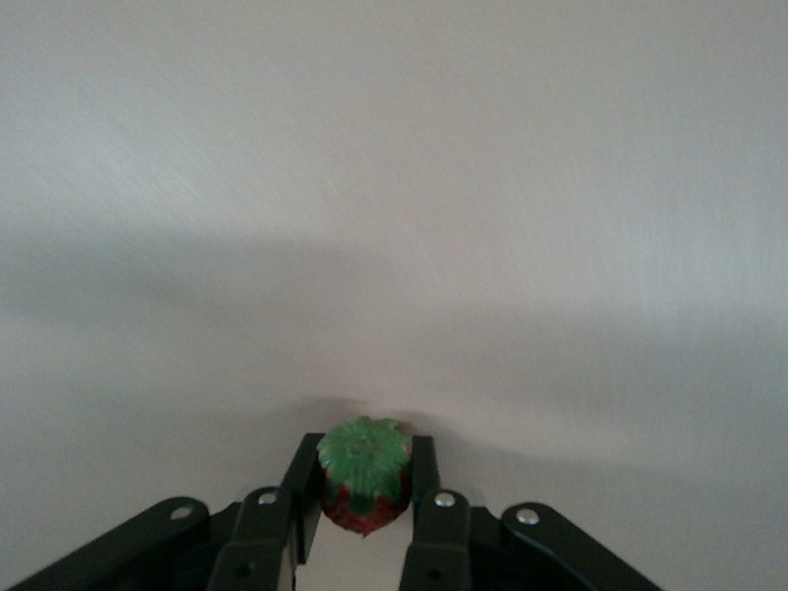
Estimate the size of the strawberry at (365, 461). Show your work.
Physical size ≈ 3.4 cm
Edge pixels: (365, 416), (365, 534)
Apparent size = 534 - 416 = 118 px
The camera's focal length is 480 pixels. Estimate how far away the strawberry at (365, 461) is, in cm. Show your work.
Distance = focal length × physical size / apparent size = 480 × 3.4 / 118 = 13.8 cm
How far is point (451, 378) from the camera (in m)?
0.163
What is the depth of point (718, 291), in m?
0.156
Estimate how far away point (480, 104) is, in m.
0.155
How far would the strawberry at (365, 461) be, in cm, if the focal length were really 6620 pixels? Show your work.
Distance = focal length × physical size / apparent size = 6620 × 3.4 / 118 = 190.7 cm
